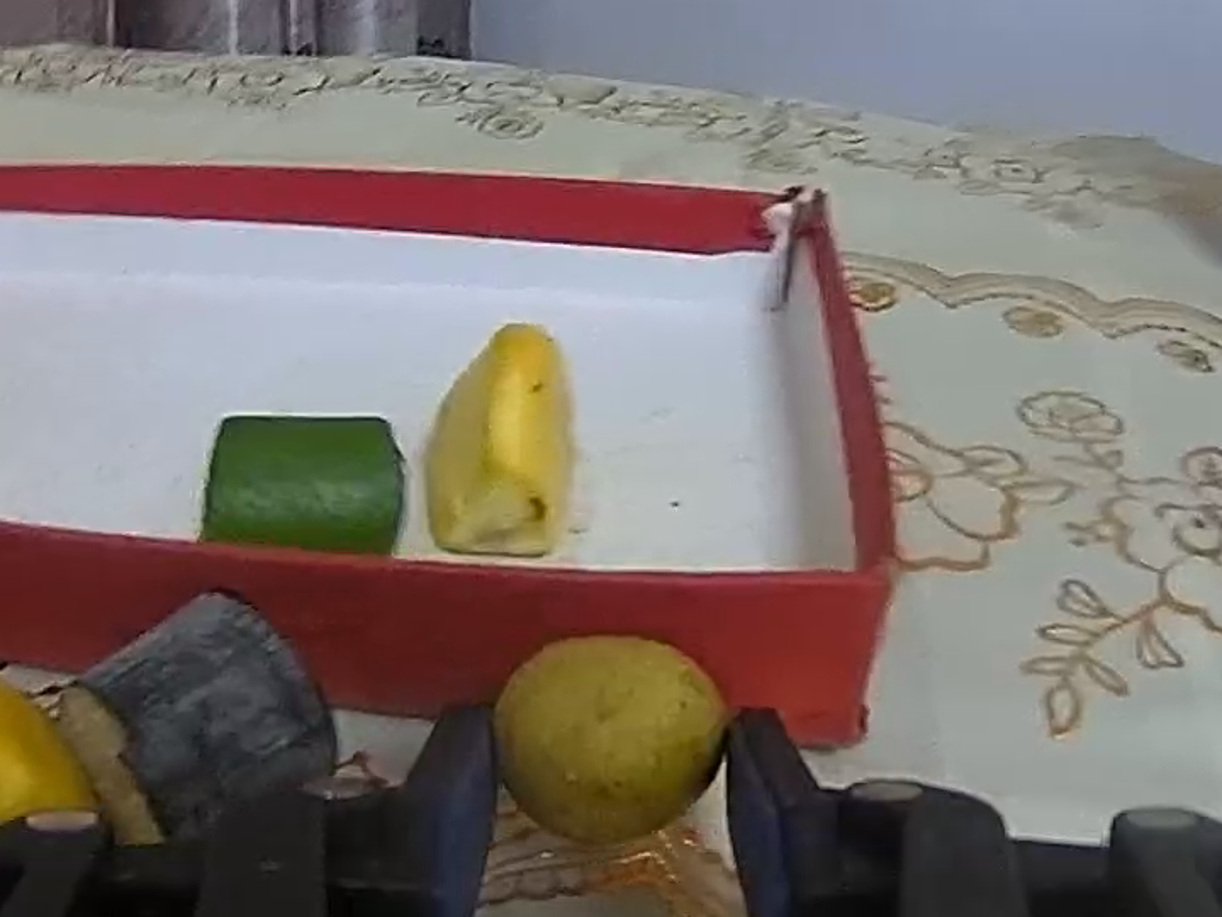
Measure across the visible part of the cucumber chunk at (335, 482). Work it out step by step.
Actual size ~ 3.5 cm
Edge pixels: (207, 473), (405, 488)
Apparent size = sqrt((405 - 207)**2 + (488 - 473)**2) = 199 px
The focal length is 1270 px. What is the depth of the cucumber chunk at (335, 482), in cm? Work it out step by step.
Depth = focal length * actual size / apparent size = 1270 * 3.5 / 199 = 22.3 cm
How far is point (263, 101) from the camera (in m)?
0.55
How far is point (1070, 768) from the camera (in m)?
0.21
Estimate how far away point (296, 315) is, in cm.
34.5
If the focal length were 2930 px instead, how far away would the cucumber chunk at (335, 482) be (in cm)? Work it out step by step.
Depth = focal length * actual size / apparent size = 2930 * 3.5 / 199 = 51.5 cm
